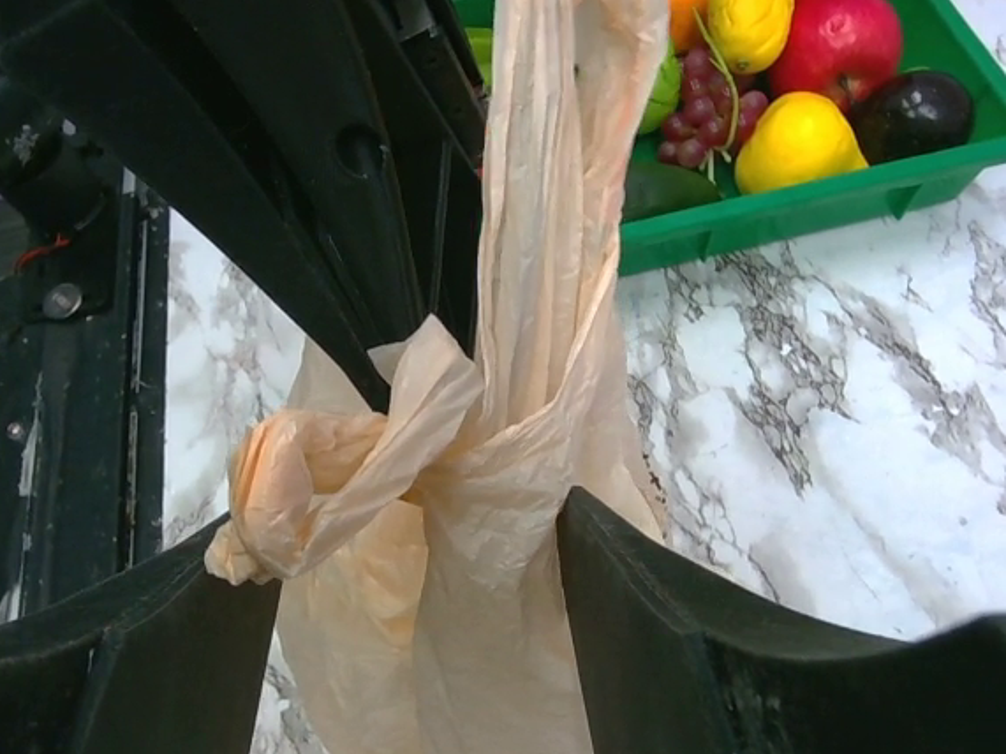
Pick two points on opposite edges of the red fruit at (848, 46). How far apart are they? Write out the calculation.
Real size ~ 6.8 cm
Opposite edges: (789, 35), (899, 57)
Apparent size = sqrt((899 - 789)**2 + (57 - 35)**2) = 112 px
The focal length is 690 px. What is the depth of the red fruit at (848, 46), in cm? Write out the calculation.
Depth = focal length * real size / apparent size = 690 * 6.8 / 112 = 41.9 cm
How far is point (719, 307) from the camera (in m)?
0.437
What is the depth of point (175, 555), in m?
0.104
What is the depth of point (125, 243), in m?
0.523
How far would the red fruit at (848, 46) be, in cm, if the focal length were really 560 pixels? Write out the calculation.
Depth = focal length * real size / apparent size = 560 * 6.8 / 112 = 34.0 cm
